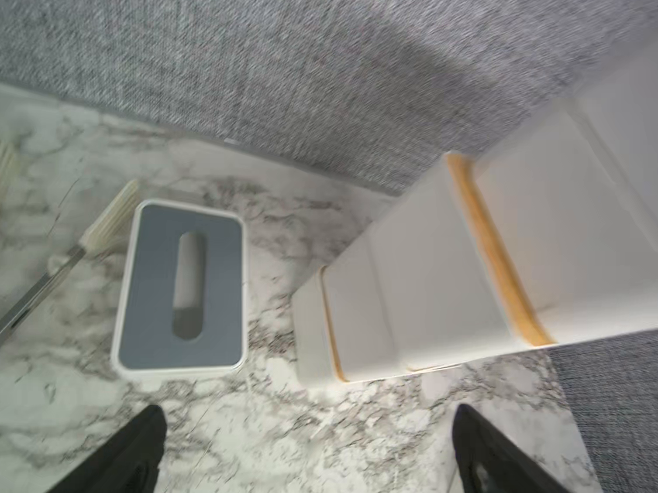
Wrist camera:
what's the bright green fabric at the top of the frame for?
The fabric is grey, not green
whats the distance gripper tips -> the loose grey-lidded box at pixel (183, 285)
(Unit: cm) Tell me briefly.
About 25.6 centimetres straight-line.
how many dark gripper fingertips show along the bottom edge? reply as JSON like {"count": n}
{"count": 2}
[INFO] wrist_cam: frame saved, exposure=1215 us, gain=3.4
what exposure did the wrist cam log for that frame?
The logged exposure was 1215 us.
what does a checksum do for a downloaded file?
It lets you check that the file wasn't corrupted or changed along the way.
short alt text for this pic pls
White boxes and a brush on marble
